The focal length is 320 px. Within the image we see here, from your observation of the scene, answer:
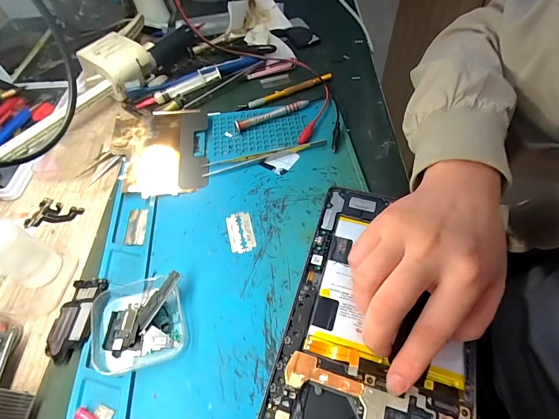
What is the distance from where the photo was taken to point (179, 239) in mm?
293

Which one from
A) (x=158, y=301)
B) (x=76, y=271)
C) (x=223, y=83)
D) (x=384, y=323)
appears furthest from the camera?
(x=223, y=83)

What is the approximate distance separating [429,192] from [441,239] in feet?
0.165

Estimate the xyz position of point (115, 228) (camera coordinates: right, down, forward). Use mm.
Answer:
(-154, 18, 302)

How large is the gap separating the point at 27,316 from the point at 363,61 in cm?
46.2

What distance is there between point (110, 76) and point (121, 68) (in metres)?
0.016

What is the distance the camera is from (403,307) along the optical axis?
18.7cm

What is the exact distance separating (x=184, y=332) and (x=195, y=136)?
0.698ft

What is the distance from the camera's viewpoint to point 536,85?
0.939ft

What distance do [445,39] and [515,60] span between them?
0.265 ft

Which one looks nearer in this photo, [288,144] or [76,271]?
[76,271]

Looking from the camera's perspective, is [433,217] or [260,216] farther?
[260,216]

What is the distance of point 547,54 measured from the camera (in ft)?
0.891

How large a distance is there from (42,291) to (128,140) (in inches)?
6.62

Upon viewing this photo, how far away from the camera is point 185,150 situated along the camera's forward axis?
1.151 feet

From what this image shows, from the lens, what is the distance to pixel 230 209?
0.307m

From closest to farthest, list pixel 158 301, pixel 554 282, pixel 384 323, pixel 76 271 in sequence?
pixel 384 323, pixel 158 301, pixel 76 271, pixel 554 282

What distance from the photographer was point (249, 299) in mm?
258

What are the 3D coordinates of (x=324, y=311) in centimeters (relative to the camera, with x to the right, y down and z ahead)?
(3.5, 7.7, 24.4)

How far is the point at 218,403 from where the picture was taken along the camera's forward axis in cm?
21.8

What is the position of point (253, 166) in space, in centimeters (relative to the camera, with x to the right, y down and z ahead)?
(-2.7, -4.5, 33.5)

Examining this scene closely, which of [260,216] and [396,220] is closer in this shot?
[396,220]

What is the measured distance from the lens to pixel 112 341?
235mm
